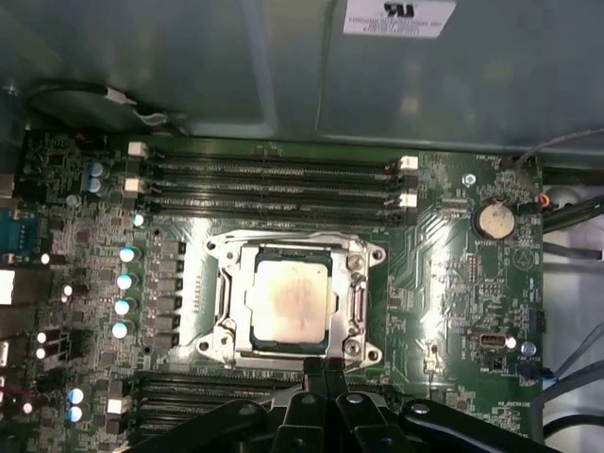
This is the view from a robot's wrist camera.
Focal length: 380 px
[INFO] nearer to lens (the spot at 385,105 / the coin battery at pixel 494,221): The spot at 385,105
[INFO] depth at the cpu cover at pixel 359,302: 20.5 cm
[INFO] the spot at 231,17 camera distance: 11.6 cm
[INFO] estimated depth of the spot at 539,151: 21.3 cm
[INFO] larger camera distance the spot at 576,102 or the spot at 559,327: The spot at 559,327
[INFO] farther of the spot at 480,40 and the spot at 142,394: The spot at 142,394
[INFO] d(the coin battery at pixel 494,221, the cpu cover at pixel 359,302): 8.9 cm
